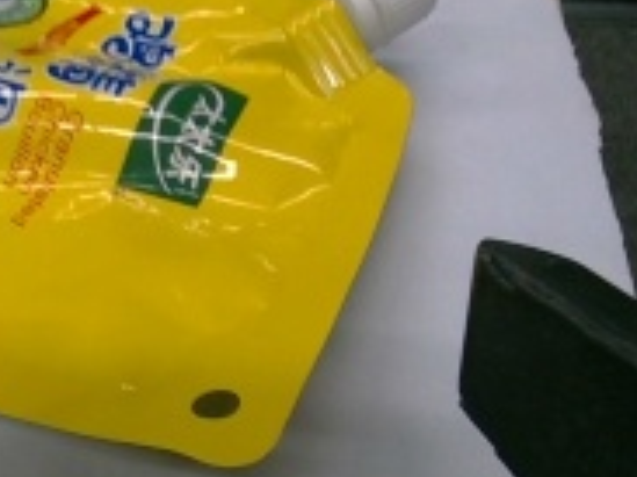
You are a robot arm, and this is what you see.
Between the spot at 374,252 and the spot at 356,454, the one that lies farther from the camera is the spot at 374,252.
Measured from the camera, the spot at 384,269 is 0.168 meters away.
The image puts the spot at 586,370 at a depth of 0.082 meters.
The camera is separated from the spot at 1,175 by 0.155 meters.
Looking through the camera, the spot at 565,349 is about 0.085 meters away.
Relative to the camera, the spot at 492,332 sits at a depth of 0.097 meters.
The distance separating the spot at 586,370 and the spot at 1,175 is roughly 0.123 meters.
